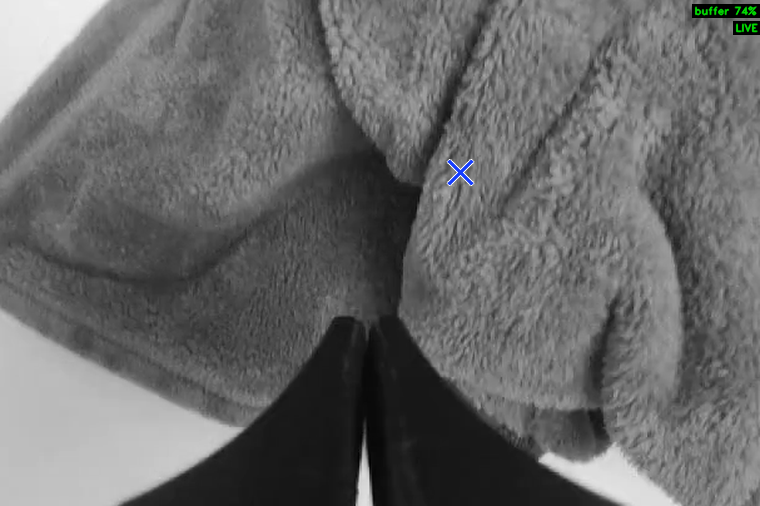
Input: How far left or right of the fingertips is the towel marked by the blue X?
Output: Something like 2.6 cm to the right.
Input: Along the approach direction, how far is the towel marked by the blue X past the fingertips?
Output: Roughly 5.6 cm.
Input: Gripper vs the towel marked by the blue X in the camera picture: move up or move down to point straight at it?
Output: Up from the camera's view.
